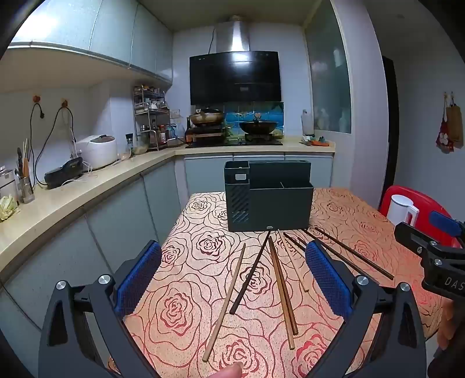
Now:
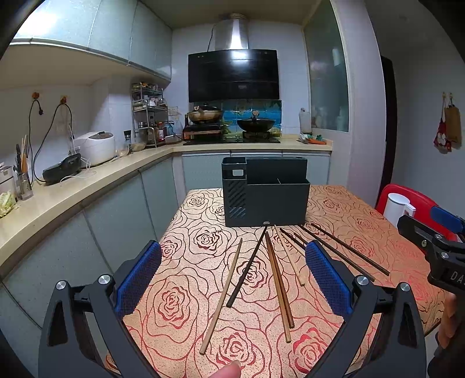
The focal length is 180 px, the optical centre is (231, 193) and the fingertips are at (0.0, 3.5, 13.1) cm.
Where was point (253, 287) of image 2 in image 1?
[257, 293]
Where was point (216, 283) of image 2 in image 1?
[219, 290]
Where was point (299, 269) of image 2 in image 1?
[303, 274]
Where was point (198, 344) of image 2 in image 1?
[201, 351]
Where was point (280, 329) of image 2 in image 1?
[284, 336]
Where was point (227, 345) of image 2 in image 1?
[230, 352]
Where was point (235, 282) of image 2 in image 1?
[238, 288]
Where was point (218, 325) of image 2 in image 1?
[221, 332]
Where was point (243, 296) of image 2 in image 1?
[246, 303]
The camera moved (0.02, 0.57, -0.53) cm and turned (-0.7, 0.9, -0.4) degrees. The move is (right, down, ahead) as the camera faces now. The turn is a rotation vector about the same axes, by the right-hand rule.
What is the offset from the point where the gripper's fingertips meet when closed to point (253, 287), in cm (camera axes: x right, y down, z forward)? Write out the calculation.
Match in image 1: (257, 293)
Lens distortion: too large to triangulate
Depth ≈ 27.1 cm
Right of the camera ≈ 3.7 cm
Down from the camera ≈ 15.8 cm
From the fingertips = (right, down, depth) − fingertips = (3.7, 15.8, 27.1) − (0.0, 3.5, 13.1) = (3.7, 12.3, 14.0) cm
If I closed now, would that point be between the fingertips? no
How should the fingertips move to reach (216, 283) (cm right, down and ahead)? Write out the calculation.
Match in image 1: (219, 290)
Lens distortion: too large to triangulate
Depth ≈ 28.2 cm
Right of the camera ≈ -2.7 cm
Down from the camera ≈ 15.7 cm
From the fingertips = (right, down, depth) − fingertips = (-2.7, 15.7, 28.2) − (0.0, 3.5, 13.1) = (-2.7, 12.2, 15.1) cm
If I closed now, would that point be between the fingertips? no
